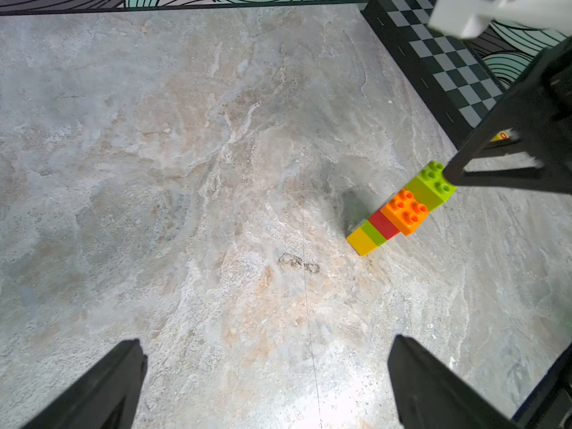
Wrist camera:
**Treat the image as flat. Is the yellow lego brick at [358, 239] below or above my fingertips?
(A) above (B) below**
(A)

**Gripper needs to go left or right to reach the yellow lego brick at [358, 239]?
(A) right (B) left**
(A)

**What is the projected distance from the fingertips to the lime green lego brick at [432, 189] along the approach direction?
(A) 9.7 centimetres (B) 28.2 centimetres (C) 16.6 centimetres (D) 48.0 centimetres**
(C)

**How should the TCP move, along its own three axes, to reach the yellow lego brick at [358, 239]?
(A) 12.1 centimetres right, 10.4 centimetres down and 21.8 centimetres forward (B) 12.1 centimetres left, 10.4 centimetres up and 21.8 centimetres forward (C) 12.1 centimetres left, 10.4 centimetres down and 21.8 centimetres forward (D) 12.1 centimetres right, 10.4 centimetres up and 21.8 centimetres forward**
(A)

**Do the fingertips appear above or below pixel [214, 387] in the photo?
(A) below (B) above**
(B)

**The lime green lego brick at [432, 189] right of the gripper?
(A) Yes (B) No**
(A)

